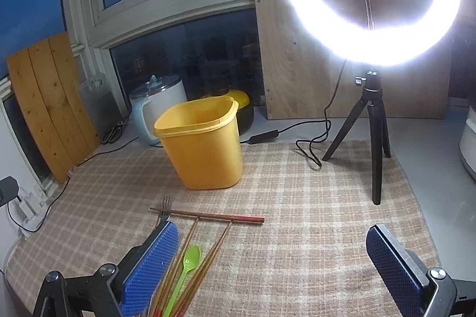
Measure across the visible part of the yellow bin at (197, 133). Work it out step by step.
True span ≈ 17.3 cm
Edge pixels: (194, 100), (201, 189)
Span in pixels = √((201 - 194)² + (189 - 100)²) = 89 px
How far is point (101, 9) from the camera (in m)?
0.51
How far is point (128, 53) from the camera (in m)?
0.66
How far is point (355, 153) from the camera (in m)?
0.46
